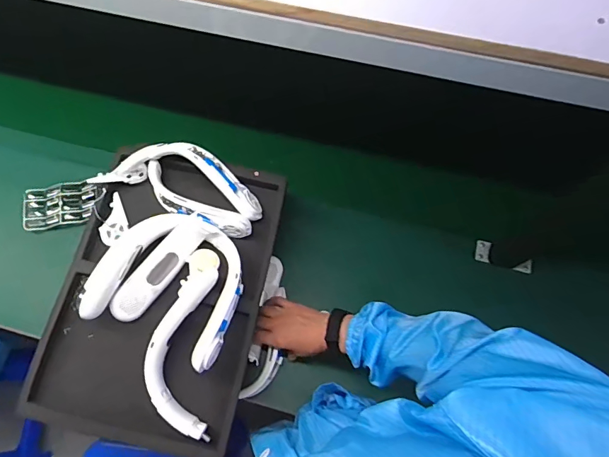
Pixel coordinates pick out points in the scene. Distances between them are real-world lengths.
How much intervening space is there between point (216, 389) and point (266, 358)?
122mm

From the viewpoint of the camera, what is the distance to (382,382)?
23.24 inches

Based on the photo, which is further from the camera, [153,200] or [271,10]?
[153,200]

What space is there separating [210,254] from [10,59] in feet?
2.94

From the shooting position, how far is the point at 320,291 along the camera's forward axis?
1135 millimetres

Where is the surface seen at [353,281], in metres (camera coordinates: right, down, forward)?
(0.120, 0.133, 1.075)

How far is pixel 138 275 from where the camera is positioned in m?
0.63

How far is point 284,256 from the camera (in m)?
1.16

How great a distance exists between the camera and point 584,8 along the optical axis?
73.1 centimetres

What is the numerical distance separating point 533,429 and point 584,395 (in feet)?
0.25

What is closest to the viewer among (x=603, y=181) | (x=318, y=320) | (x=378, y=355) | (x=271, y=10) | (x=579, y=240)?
(x=271, y=10)

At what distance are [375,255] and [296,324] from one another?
38.7 centimetres

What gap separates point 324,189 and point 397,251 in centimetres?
22.3

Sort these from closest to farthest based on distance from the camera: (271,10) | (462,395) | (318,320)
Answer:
(462,395), (271,10), (318,320)

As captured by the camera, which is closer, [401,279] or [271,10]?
[271,10]

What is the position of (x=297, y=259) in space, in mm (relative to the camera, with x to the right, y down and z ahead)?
(-21, 83, 1151)

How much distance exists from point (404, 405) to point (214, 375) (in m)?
0.29

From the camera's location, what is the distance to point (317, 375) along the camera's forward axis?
778mm

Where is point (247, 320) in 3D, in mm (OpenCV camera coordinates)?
(-86, 138, 633)

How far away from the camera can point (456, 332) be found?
1.686 feet

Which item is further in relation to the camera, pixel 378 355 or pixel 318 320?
pixel 318 320

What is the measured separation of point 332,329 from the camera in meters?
0.63

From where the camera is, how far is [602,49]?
2.556 ft
